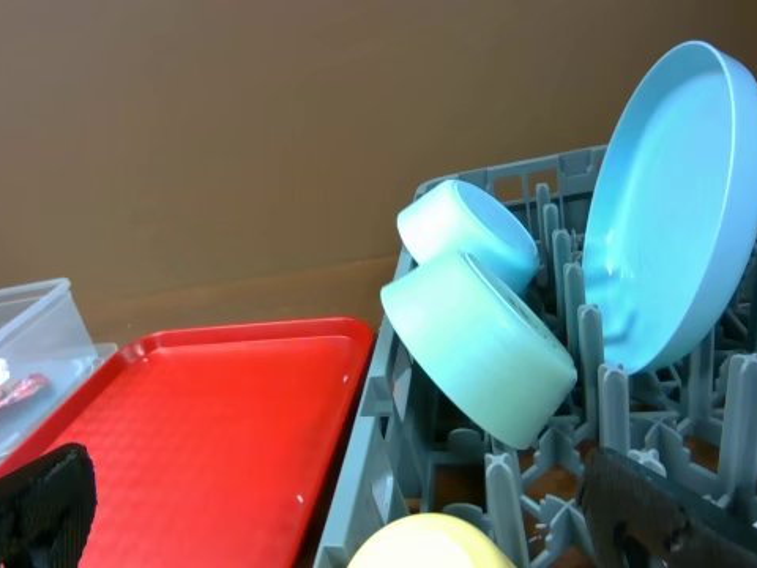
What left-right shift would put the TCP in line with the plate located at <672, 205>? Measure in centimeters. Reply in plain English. Measured sideways from the fingers, the position of the plate located at <672, 205> is 20.1 centimeters to the right.
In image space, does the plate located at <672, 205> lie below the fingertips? No.
